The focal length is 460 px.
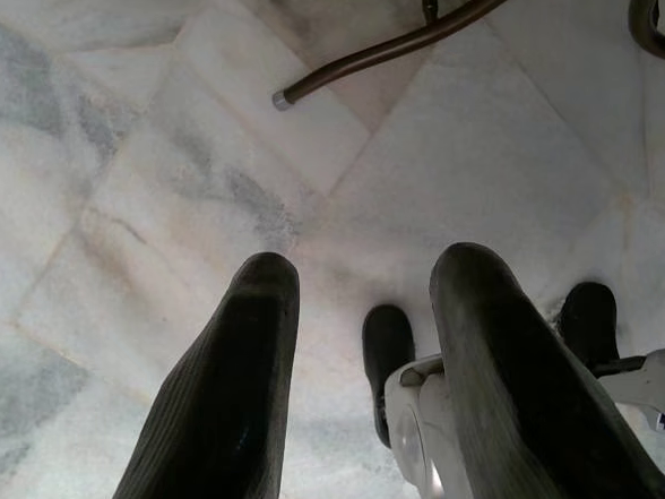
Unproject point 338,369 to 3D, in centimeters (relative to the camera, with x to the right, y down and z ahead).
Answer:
(0.9, 16.9, 65.4)

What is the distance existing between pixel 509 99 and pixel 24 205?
2.322ft

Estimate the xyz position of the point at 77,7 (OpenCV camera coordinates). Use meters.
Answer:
(-0.371, -0.352, 0.674)

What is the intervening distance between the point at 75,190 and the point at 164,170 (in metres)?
0.132

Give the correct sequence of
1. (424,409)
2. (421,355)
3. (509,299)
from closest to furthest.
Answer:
(509,299)
(424,409)
(421,355)

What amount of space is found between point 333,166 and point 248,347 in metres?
0.603

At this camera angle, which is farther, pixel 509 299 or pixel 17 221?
pixel 17 221

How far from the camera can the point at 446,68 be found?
65.4cm

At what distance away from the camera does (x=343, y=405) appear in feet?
2.142

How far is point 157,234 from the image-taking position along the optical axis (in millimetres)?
660

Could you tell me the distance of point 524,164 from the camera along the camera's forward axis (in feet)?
2.151

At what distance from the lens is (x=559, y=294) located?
658mm

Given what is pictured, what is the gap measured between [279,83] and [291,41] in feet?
0.205

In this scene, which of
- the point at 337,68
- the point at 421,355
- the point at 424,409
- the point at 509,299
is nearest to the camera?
the point at 509,299

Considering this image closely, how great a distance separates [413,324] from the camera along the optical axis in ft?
2.150

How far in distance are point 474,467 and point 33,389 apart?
75.5cm

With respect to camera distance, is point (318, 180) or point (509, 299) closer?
point (509, 299)

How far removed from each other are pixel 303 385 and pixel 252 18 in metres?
0.528

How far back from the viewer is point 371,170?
25.81 inches

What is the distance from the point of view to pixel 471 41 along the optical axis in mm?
653

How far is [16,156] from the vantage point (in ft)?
2.186

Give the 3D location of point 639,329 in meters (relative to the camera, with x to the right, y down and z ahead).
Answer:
(0.438, 0.115, 0.659)

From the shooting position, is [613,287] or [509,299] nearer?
[509,299]
